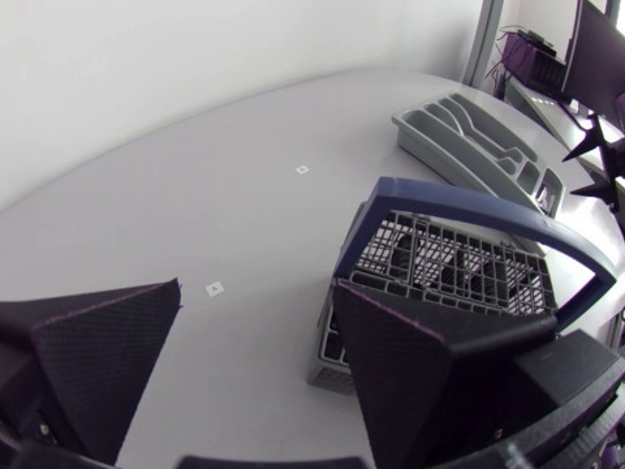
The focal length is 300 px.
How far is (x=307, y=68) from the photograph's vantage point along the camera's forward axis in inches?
25.96

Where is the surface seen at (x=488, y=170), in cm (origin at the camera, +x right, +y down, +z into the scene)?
(32.3, -10.7, 45.7)

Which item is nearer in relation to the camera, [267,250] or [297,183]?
[267,250]

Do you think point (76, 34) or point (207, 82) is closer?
point (76, 34)

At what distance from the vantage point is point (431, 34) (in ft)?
2.826

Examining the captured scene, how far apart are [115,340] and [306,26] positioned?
2.354 ft

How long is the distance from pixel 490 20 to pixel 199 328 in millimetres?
1071

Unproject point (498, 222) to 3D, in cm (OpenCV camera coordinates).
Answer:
(9.7, -0.4, 13.2)

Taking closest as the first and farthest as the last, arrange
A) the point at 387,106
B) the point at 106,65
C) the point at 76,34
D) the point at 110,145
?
the point at 76,34 < the point at 106,65 < the point at 110,145 < the point at 387,106

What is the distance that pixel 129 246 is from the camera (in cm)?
34.5

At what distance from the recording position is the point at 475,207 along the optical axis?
13.5cm

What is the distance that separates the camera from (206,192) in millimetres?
416

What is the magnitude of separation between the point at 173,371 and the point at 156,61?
0.507m

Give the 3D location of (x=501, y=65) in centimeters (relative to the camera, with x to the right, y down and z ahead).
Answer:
(96.8, -78.0, 105.1)

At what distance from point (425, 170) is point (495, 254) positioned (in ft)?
0.910

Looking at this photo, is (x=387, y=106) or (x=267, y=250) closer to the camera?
(x=267, y=250)

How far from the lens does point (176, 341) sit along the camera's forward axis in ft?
0.925

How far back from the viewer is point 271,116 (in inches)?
21.76

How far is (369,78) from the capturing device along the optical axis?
2.335 feet

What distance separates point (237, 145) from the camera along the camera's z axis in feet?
1.599

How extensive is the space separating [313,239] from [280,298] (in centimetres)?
9.3

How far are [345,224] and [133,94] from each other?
1.469ft

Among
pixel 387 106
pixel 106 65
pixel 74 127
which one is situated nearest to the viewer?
pixel 106 65
